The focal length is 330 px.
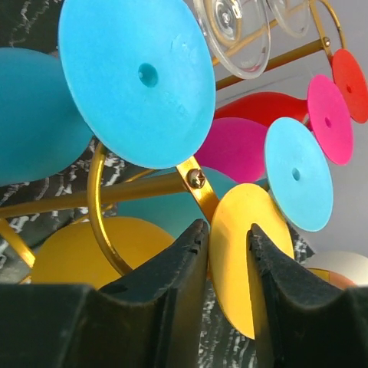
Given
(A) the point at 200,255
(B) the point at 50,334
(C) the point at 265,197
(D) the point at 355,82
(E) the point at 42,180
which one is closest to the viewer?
(B) the point at 50,334

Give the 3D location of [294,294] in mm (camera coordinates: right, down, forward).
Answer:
(23, 23, 66)

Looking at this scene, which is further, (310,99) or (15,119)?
(310,99)

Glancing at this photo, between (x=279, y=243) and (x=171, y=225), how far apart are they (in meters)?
0.095

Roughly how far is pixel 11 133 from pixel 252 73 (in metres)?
0.127

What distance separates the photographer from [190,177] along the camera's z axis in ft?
0.473

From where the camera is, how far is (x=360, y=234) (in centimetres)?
80.8

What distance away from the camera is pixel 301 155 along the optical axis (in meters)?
0.213

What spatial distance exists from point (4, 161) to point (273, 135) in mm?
148

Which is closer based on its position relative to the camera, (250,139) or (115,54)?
(115,54)

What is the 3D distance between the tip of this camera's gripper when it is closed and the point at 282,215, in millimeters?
48

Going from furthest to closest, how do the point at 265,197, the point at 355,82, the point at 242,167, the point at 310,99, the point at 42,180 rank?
the point at 42,180, the point at 355,82, the point at 242,167, the point at 310,99, the point at 265,197

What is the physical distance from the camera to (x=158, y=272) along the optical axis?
87 mm

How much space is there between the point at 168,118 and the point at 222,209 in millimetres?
45

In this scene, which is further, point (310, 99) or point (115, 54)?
point (310, 99)

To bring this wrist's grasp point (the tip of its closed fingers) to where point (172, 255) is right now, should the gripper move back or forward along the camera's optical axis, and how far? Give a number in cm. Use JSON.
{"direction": "back", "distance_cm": 4.7}

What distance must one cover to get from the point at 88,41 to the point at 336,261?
0.687 metres

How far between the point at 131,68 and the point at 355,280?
621 mm

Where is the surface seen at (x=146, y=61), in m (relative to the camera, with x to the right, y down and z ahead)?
(-0.014, -0.046, 0.128)

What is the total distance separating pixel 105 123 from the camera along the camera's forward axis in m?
0.113

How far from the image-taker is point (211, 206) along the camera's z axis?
0.147 m

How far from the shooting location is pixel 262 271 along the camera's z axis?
0.086 m

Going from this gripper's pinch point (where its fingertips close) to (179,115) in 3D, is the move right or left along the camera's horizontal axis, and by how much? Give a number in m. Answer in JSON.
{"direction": "left", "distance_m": 0.020}

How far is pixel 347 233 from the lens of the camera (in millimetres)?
825

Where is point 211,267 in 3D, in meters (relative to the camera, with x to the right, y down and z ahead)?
(0.011, 0.033, 0.131)

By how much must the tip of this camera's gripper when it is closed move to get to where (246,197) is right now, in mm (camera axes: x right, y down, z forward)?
(12, -13, 12)

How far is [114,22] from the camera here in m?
0.118
